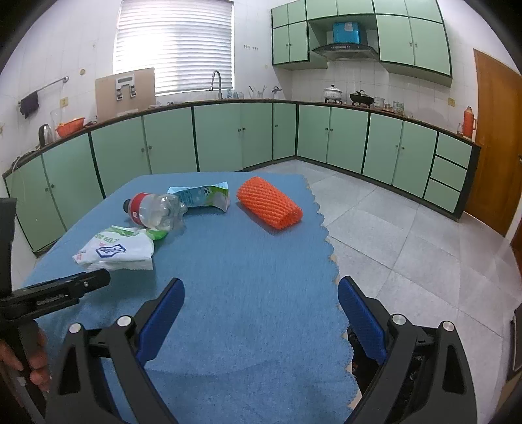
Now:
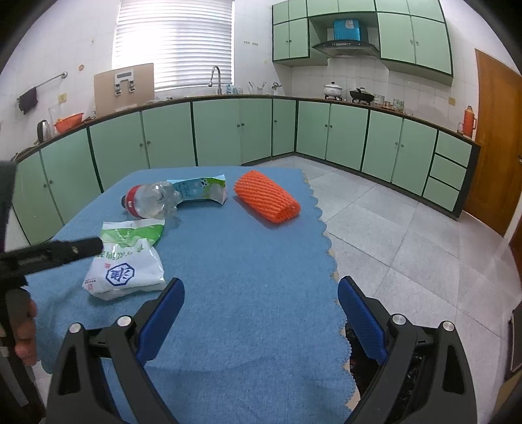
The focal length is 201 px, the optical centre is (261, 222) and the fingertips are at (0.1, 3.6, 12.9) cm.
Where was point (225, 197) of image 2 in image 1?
[228, 204]
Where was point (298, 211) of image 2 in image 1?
[301, 216]
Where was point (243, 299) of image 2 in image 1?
[247, 305]
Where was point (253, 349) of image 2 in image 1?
[258, 353]
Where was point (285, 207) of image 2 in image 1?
[287, 213]
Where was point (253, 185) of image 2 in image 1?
[255, 191]
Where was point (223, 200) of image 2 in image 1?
[226, 207]
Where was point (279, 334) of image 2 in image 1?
[282, 339]
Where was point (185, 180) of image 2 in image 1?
[188, 189]
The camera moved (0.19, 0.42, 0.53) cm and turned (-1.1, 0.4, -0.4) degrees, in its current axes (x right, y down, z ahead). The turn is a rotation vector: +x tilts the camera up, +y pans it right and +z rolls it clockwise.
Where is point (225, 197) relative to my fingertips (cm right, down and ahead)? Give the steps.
Same point in image 1: (228, 204)
Lens distortion: small
Without the rotation = (228, 204) rotated by (1.1, -0.4, 0.4) degrees = (227, 200)
Disparity in y = 200 - 197 = 3 px, too small to triangulate
Estimated depth ~ 35.8 cm
Right of the camera = (x - centre x) * depth / focal length = (225 - 261) * 35.8 / 201 = -6.4 cm
Down from the camera = (y - centre y) * depth / focal length = (197 - 222) * 35.8 / 201 = -4.5 cm
Offset = (right, down, depth) - fingertips = (-6.4, -4.5, 35.8) - (0.1, 3.6, 12.9) = (-6.5, -8.1, 22.9) cm
Would the fingertips close on that exact spot? no
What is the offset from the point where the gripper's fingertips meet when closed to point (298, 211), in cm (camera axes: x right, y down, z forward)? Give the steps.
Same point in image 1: (301, 216)
Lens distortion: small
Without the rotation = (301, 216) rotated by (1.1, -0.4, 0.4) degrees = (300, 212)
Disparity in x = 300 - 298 = 2 px, too small to triangulate
Estimated depth ~ 31.6 cm
Right of the camera = (x - centre x) * depth / focal length = (298 - 261) * 31.6 / 201 = 5.8 cm
Down from the camera = (y - centre y) * depth / focal length = (211 - 222) * 31.6 / 201 = -1.7 cm
Offset = (right, down, depth) - fingertips = (5.8, -1.7, 31.6) - (0.1, 3.6, 12.9) = (5.7, -5.3, 18.7) cm
Would the fingertips close on that exact spot? no
